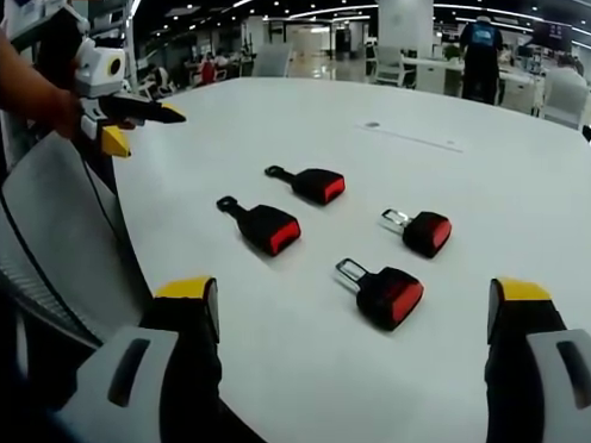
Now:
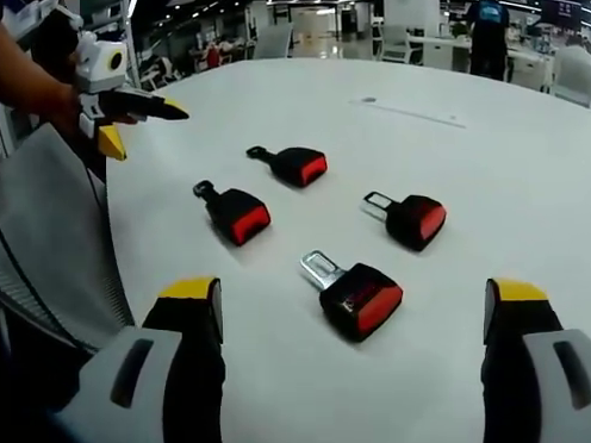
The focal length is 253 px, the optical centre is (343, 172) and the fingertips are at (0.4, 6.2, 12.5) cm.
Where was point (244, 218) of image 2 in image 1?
[280, 232]
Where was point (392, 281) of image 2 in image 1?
[417, 280]
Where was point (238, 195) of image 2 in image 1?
[269, 211]
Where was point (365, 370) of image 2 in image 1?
[397, 354]
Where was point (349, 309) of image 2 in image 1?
[383, 304]
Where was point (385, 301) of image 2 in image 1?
[411, 297]
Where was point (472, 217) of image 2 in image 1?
[473, 230]
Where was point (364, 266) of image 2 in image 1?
[392, 269]
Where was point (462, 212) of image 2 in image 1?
[464, 226]
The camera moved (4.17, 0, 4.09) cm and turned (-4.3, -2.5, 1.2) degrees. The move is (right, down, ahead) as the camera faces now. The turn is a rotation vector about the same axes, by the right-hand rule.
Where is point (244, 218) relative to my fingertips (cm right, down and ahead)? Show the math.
Same point in image 1: (280, 232)
Lens distortion: too large to triangulate
Depth ≈ 24.0 cm
Right of the camera ≈ -10.0 cm
Down from the camera ≈ 4.7 cm
Offset = (right, down, depth) - fingertips = (-10.0, 4.7, 24.0) - (0.4, 6.2, 12.5) = (-10.4, -1.5, 11.5) cm
Would the fingertips close on that exact spot? no
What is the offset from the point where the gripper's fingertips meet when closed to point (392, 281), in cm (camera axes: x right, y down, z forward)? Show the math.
Same point in image 1: (417, 280)
Lens distortion: too large to triangulate
Depth ≈ 17.2 cm
Right of the camera ≈ 3.6 cm
Down from the camera ≈ 8.1 cm
Offset = (right, down, depth) - fingertips = (3.6, 8.1, 17.2) - (0.4, 6.2, 12.5) = (3.2, 1.9, 4.7) cm
Would the fingertips close on that exact spot? no
